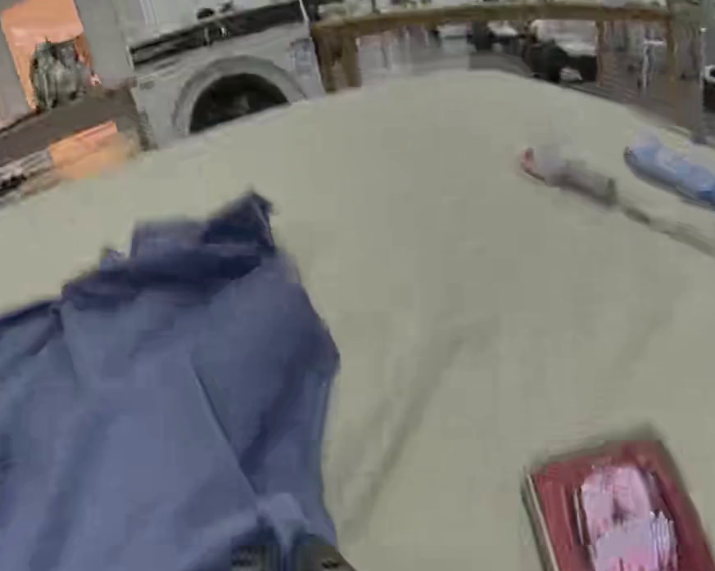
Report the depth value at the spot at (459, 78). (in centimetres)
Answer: 104.2 cm.
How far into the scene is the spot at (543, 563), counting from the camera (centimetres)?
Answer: 15.9 cm.
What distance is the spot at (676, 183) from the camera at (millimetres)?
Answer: 410 mm.
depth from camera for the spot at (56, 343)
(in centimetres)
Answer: 32.3 cm.
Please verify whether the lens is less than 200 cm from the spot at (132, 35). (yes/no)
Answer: No.
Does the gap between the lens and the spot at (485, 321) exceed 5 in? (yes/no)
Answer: Yes.
